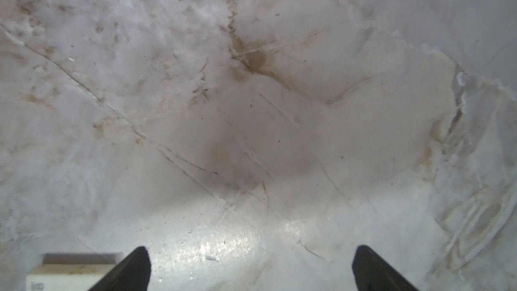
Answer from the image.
Input: How far ahead of the fingertips is the stray white eraser, measured along the gripper's pointing direction, in centimeters? No need to be exact.
Output: 1 cm
Input: Does the hand's line of travel pass the stray white eraser at a distance of 5 cm or less?
a: Yes b: No
Output: b
